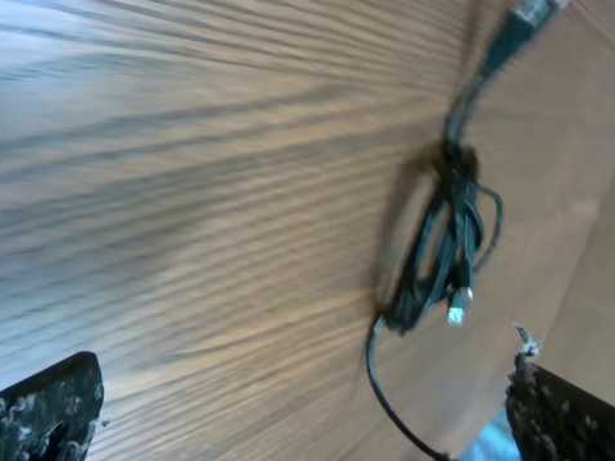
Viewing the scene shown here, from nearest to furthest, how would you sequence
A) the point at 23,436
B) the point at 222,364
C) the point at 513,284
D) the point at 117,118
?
the point at 23,436, the point at 117,118, the point at 222,364, the point at 513,284

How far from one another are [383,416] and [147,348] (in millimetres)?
279

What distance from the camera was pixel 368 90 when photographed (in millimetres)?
209

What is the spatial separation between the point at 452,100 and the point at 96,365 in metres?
0.251

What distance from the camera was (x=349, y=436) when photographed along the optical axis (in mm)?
346

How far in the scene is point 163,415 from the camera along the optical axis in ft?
0.629

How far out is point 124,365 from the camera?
0.549 ft

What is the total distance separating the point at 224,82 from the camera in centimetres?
15.3

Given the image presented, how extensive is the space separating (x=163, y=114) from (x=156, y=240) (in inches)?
1.83

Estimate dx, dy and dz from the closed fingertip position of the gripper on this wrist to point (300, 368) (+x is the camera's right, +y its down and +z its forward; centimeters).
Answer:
(-0.4, 5.1, 16.2)

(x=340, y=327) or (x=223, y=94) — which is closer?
(x=223, y=94)

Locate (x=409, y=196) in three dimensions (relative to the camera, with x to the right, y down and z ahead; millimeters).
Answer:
(67, -22, 272)

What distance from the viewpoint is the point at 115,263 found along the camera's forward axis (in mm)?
149

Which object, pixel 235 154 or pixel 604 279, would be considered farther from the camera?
pixel 604 279

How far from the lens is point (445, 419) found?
53.6 cm

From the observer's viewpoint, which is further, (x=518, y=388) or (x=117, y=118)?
(x=117, y=118)

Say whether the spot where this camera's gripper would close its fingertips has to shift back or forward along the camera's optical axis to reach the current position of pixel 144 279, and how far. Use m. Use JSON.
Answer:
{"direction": "forward", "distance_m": 0.064}

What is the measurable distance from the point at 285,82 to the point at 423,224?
161mm

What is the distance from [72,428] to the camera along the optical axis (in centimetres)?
8.4

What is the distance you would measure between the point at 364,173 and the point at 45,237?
0.155 meters

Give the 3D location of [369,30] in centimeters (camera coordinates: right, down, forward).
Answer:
(2.9, -9.4, 19.4)

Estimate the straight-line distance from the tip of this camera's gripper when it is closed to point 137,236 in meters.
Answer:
0.089

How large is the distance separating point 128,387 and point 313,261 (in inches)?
4.20

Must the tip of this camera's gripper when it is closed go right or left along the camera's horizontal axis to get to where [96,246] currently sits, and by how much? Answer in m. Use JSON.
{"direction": "left", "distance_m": 0.072}

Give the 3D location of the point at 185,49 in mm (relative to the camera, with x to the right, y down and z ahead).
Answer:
(-41, -61, 139)

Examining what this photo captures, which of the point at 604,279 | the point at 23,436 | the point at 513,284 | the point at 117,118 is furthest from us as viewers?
the point at 604,279

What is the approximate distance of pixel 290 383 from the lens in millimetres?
255
